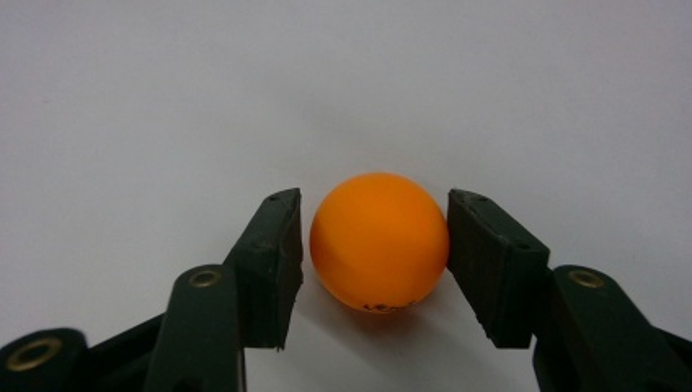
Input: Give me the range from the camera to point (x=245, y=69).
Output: The depth is 0.153m.
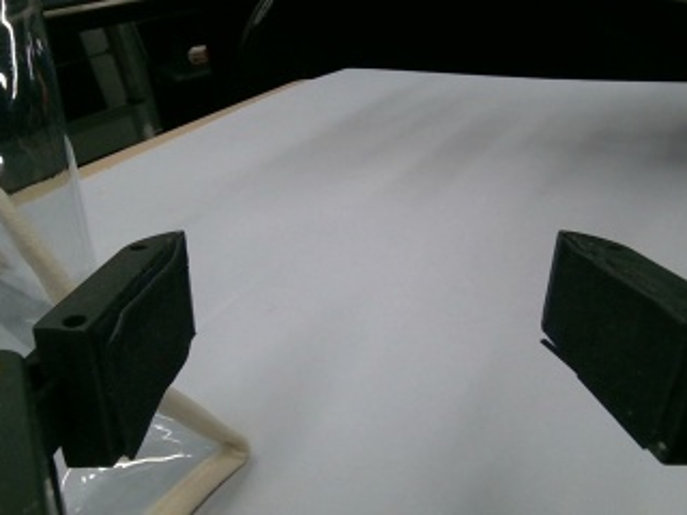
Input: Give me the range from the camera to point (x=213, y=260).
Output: The depth is 0.299m.
